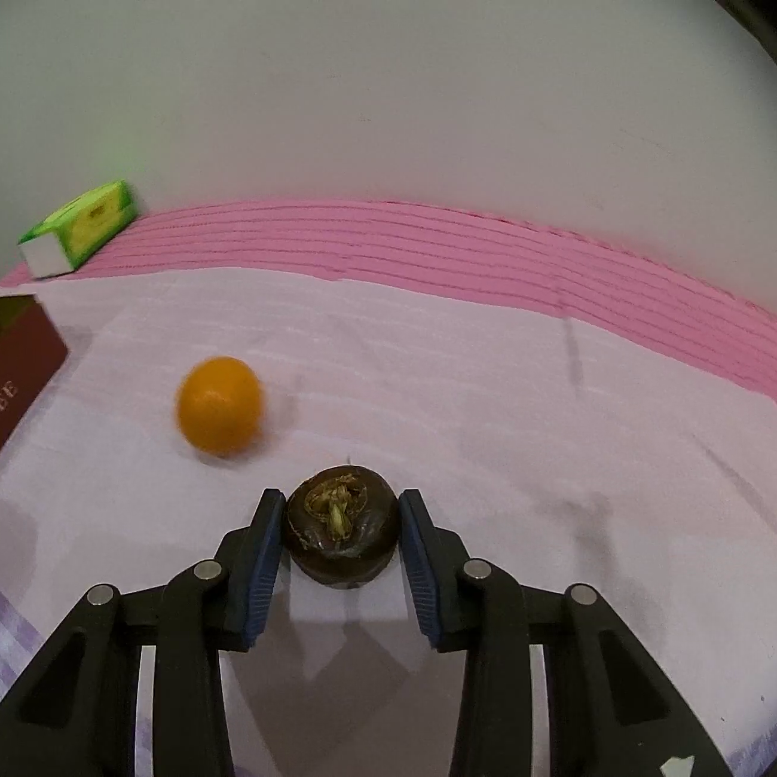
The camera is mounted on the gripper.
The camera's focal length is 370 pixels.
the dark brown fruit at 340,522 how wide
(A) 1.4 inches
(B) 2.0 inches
(A)
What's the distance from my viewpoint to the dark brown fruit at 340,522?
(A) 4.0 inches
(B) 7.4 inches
(A)
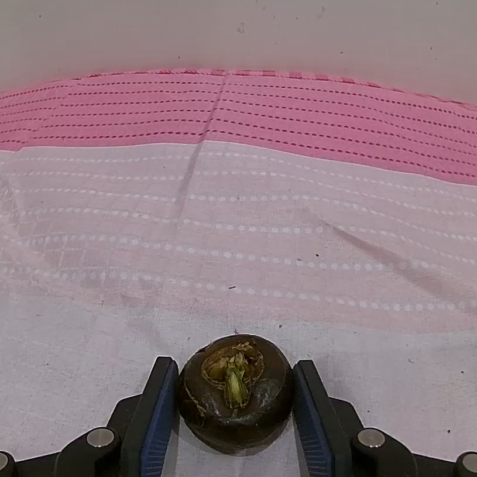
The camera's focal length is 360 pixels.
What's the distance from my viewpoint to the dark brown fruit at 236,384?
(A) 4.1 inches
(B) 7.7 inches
(A)
